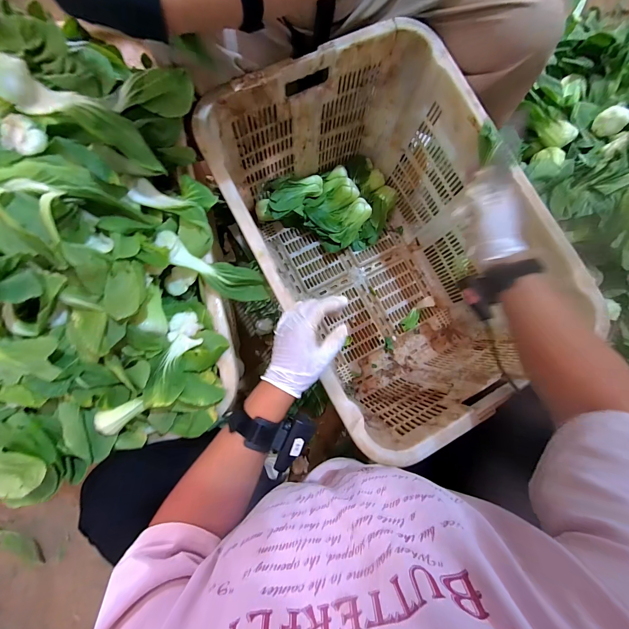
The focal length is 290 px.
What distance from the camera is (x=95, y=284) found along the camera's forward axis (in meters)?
0.368

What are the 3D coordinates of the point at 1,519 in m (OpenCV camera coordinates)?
(-0.702, 0.459, 0.657)

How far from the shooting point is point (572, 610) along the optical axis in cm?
15.2

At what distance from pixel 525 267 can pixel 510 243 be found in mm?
39

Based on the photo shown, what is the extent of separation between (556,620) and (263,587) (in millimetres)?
180

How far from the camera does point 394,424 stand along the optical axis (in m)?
0.541

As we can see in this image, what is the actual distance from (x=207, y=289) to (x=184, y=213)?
0.120 m

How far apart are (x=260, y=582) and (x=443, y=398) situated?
434 millimetres

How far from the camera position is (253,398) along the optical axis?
1.158 feet

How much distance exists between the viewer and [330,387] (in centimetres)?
43.6

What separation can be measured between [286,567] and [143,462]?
258 millimetres

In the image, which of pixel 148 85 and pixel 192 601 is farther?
pixel 148 85

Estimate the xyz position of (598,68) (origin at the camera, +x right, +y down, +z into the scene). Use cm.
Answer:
(64.4, -55.6, 66.4)

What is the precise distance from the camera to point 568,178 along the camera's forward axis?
61.0 cm

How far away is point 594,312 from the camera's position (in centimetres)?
47.3

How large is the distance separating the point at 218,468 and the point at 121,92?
51.6cm

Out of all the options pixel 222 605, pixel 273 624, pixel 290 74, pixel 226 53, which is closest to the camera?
pixel 273 624

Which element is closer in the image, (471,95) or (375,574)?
(375,574)

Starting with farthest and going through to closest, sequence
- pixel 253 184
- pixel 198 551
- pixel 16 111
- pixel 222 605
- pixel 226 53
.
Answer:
pixel 253 184, pixel 226 53, pixel 16 111, pixel 198 551, pixel 222 605

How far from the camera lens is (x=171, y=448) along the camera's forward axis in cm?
40.3

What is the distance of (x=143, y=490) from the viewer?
1.233ft

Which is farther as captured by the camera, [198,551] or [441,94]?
[441,94]

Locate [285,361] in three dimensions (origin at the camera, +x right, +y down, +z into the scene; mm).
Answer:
(-35, 57, 354)
